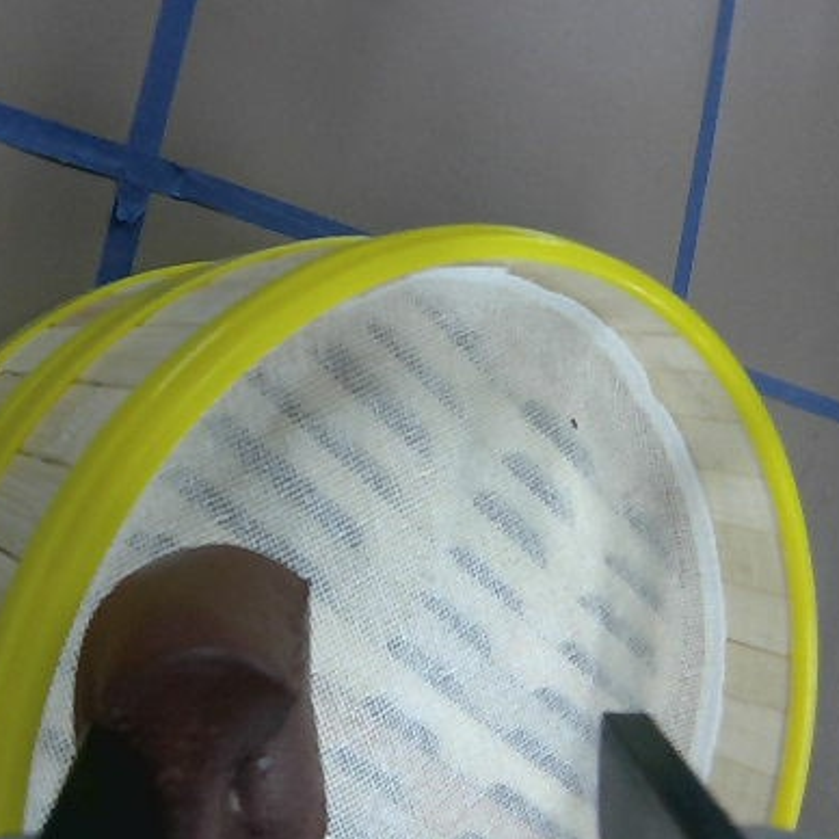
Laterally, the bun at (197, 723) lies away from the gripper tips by 1 inch left.
